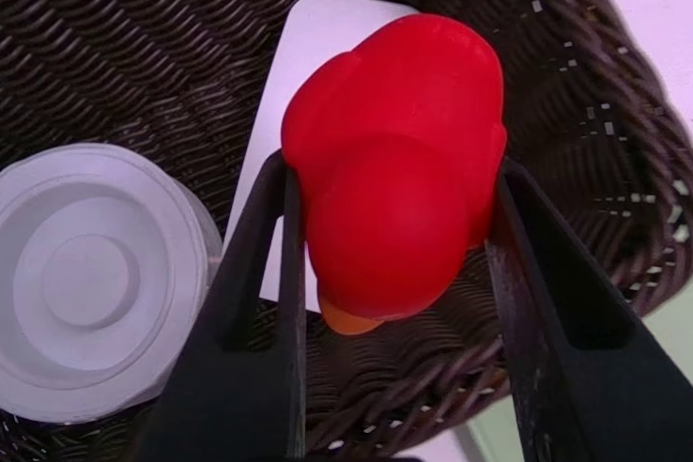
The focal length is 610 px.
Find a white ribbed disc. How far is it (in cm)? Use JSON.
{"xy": [79, 282], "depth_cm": 24.4}
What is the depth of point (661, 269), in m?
0.167
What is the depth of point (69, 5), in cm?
22.3
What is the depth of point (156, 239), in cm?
24.0
